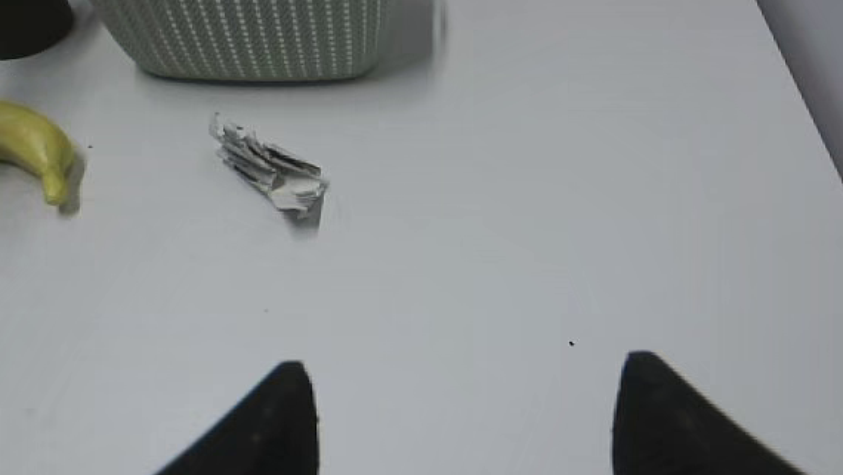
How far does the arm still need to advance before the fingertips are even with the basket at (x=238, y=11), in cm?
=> Approximately 37.2 cm
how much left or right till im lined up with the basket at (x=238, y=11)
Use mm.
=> Left: 133 mm
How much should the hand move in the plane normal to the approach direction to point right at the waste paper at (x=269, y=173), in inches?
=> Left: 4.5 in; down: 2.3 in
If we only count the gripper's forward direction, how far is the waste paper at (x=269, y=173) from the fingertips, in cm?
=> Approximately 32.4 cm
